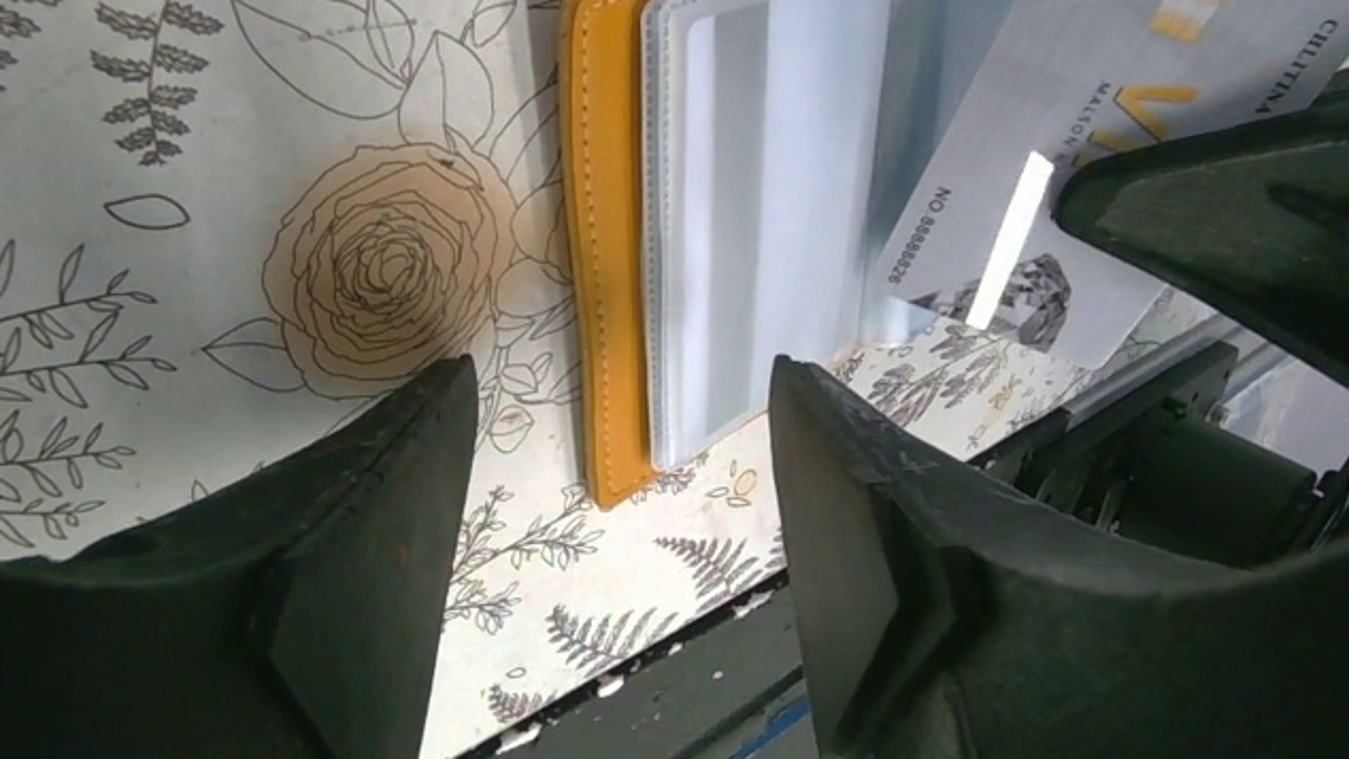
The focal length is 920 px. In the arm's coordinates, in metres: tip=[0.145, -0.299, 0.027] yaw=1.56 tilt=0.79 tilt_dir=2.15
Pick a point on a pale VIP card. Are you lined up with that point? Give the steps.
Pale VIP card: pixel (1169, 43)
Where the gripper would land, going straight down: (561, 338)
Gap right in the picture ~ 0.092 m
Gap up in the picture ~ 0.048 m
Picture right, in the arm's axes = (cos(yaw), sin(yaw)) = (cos(1.56), sin(1.56)) = (0.011, 1.000)
Picture up, in the arm's axes = (-sin(yaw), cos(yaw)) = (-1.000, 0.011)
Move = gap right * picture right + gap up * picture up = 0.092 * (0.011, 1.000) + 0.048 * (-1.000, 0.011) = (-0.047, 0.093) m
Goal = tip + move = (0.145, -0.299) + (-0.047, 0.093) = (0.098, -0.206) m
Length of the move = sqrt((-0.047)**2 + 0.093**2) = 0.104 m
Lined up (within 0.02 m)? 0.104 >= 0.02, so no
